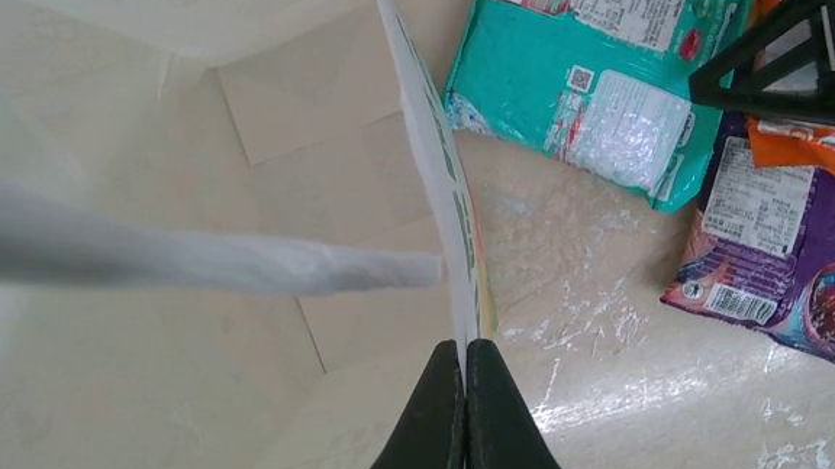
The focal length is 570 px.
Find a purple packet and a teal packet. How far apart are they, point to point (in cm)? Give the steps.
Purple packet: pixel (793, 258), depth ≈ 31.0 cm
Teal packet: pixel (584, 44), depth ≈ 30.8 cm
Gap across the image ≈ 16.6 cm
Depth gap = 31.0 - 30.8 = 0.2 cm
Distance = √(gap across the image² + depth gap²) = √(16.6² + 0.2²) = 16.6 cm
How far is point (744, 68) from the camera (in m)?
0.29
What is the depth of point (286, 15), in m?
0.34
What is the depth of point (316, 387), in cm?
34.7
